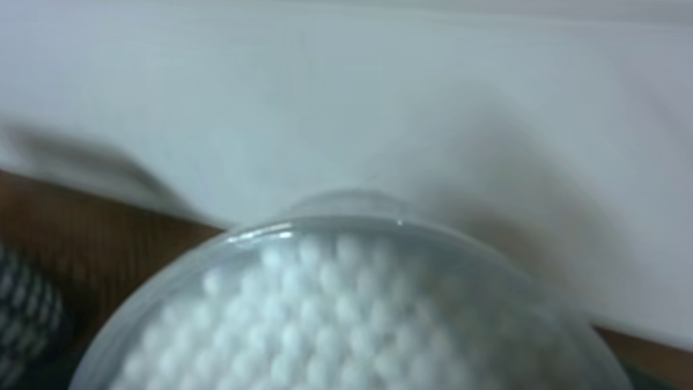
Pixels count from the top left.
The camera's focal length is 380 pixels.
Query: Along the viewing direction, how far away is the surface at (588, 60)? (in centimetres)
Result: 23.2 centimetres
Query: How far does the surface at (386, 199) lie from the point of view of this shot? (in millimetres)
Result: 402 millimetres
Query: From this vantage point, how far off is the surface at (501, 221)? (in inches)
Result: 14.7 inches
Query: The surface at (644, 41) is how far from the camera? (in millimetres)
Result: 214 millimetres
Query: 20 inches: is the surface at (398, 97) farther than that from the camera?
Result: No
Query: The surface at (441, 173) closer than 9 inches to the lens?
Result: No
